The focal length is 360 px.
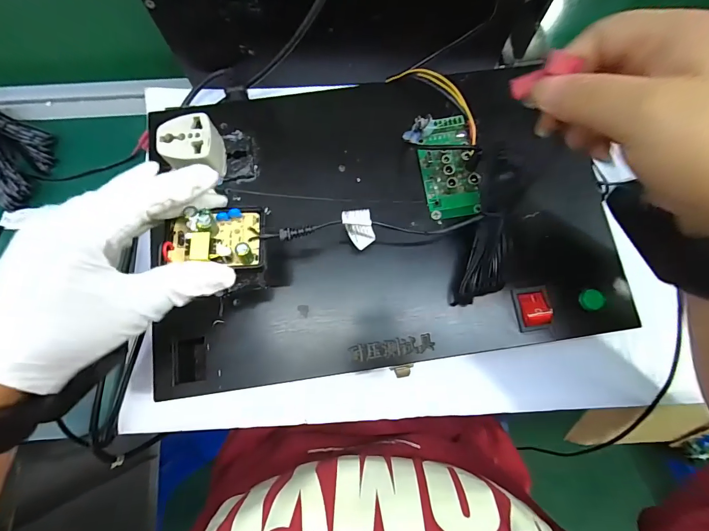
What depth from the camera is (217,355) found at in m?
0.252

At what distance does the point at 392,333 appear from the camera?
25.7 centimetres

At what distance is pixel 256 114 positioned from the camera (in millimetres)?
314

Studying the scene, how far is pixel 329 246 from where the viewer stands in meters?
0.273

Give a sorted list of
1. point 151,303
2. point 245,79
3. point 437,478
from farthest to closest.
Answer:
point 245,79 → point 437,478 → point 151,303

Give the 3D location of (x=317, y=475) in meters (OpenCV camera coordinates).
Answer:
(-0.025, 0.142, 0.242)

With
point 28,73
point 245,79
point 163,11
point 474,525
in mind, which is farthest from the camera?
point 28,73

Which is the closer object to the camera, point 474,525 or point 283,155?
point 474,525

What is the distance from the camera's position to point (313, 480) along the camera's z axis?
0.238 metres

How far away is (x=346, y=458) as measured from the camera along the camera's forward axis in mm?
263

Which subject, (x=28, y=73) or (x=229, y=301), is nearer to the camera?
(x=229, y=301)

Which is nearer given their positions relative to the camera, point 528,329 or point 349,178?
point 528,329

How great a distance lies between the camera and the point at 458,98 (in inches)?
10.78

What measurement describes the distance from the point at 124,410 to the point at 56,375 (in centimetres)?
14.1

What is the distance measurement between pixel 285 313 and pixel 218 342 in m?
0.050

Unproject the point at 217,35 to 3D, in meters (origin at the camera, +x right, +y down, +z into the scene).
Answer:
(-0.115, -0.193, 0.301)

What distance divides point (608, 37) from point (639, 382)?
0.261m

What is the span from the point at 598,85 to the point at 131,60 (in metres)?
0.763

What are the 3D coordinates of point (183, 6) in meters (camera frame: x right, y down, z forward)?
(-0.132, -0.200, 0.277)

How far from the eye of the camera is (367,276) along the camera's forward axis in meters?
0.269

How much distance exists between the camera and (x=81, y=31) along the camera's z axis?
1.876 feet

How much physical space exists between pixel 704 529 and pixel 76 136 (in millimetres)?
556
